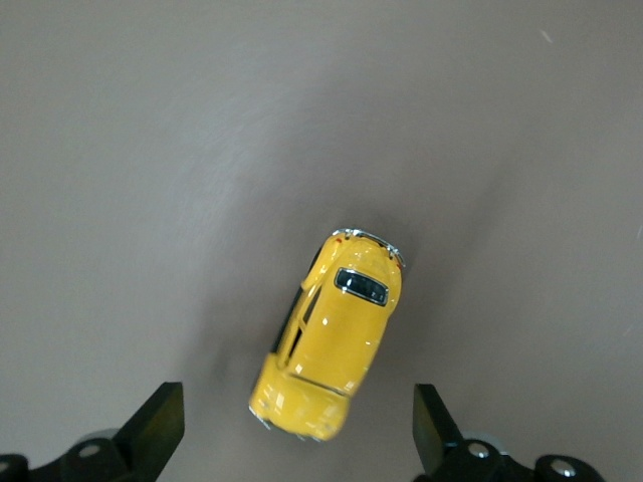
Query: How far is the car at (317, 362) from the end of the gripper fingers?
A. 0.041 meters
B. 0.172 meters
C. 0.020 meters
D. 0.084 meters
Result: C.
